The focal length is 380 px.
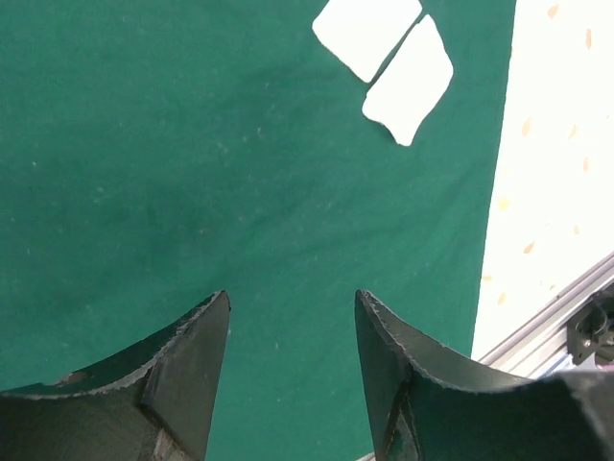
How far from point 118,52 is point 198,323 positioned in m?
0.14

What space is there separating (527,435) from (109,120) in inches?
7.71

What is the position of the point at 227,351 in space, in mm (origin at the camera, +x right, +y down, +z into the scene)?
(-54, 75, 235)

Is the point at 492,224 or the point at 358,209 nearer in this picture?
the point at 358,209

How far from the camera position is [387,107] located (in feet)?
0.80

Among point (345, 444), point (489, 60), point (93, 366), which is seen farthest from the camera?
point (345, 444)

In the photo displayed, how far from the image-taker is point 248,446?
0.26 meters

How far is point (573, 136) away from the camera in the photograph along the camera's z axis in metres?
0.36

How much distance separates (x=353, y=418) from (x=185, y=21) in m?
0.30

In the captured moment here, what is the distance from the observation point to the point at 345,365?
286 mm

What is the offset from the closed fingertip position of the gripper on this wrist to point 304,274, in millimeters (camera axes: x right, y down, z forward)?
(2, 2, 100)

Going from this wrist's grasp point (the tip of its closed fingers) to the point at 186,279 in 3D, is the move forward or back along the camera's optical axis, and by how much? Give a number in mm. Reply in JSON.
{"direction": "forward", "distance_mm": 63}

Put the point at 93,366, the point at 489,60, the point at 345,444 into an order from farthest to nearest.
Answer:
the point at 345,444, the point at 489,60, the point at 93,366

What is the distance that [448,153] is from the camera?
283 mm

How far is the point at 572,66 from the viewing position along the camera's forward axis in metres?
0.33

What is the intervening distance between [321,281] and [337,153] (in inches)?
3.40

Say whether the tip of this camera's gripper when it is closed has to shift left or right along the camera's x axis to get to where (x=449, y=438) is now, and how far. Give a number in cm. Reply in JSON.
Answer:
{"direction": "right", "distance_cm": 2.9}

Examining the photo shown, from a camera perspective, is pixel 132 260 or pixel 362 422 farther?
pixel 362 422

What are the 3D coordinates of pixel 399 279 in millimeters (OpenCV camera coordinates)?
(67, 35, 291)

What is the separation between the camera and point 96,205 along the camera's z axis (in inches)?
7.15

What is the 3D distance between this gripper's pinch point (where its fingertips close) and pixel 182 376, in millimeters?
63

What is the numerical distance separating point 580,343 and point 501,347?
0.14m

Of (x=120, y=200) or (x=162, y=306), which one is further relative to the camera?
(x=162, y=306)

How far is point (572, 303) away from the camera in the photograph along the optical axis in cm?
43.8

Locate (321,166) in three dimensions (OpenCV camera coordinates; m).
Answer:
(0.005, -0.042, 0.234)

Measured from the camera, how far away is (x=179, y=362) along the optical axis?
0.09 meters

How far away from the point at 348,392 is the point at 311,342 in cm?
6.4
